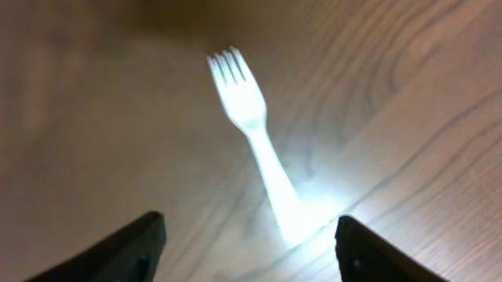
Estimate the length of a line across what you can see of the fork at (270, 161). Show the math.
True size ≈ 15.5 cm
Opposite edges: (221, 54), (302, 230)
Apparent size = √((302 - 221)² + (230 - 54)²) = 194 px
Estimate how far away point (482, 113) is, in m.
0.19
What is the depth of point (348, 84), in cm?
18.1
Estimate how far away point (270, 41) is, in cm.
17.1
